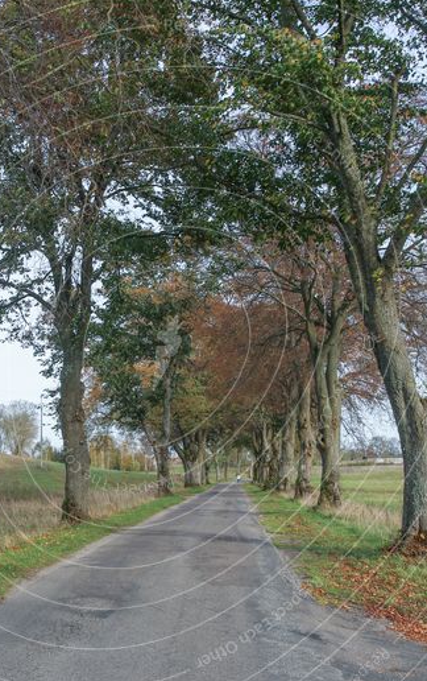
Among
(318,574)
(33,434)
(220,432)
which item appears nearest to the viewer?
(318,574)

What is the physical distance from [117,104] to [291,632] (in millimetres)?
7401

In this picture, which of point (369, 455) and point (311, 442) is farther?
point (311, 442)

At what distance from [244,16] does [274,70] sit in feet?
11.2

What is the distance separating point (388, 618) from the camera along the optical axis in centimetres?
889

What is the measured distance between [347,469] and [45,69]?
27.9 metres

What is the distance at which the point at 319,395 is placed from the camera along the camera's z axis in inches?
1021

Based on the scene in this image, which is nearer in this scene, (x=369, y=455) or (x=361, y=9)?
(x=361, y=9)

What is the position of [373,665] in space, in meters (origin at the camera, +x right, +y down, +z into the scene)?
(1.46, 2.97, 6.57)

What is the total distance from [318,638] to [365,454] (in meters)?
21.5

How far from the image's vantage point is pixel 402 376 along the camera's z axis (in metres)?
13.6

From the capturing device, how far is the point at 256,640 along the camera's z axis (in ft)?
23.1

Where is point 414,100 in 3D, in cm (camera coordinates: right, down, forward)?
(426, -508, 1618)

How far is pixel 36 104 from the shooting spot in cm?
907

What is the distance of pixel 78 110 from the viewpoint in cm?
970

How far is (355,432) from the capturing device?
123 ft

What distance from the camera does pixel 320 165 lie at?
15.0m

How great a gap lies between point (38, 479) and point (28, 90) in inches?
1194

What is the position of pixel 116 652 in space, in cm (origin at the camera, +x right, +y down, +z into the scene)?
(-90, 291, 657)

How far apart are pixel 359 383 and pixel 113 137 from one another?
28.1 metres

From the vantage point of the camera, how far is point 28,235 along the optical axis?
13091mm

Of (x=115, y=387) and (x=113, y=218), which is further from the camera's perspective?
(x=115, y=387)

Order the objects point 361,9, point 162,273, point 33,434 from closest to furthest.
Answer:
point 361,9 < point 162,273 < point 33,434
